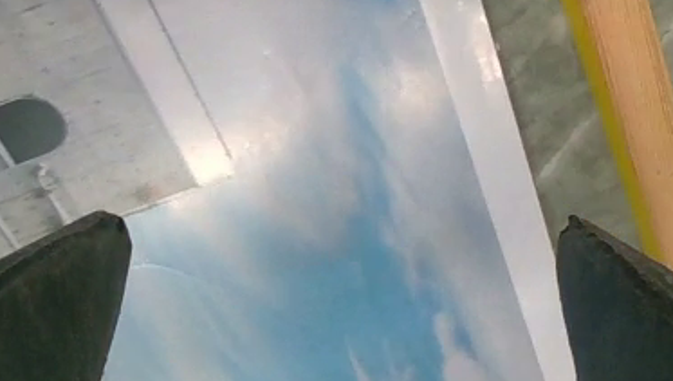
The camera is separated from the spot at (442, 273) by two hundred thirty-eight millimetres.
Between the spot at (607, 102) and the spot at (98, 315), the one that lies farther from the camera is the spot at (607, 102).
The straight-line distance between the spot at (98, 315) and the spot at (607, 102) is one hundred forty-two millimetres.
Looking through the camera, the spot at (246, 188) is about two hundred sixteen millimetres away.
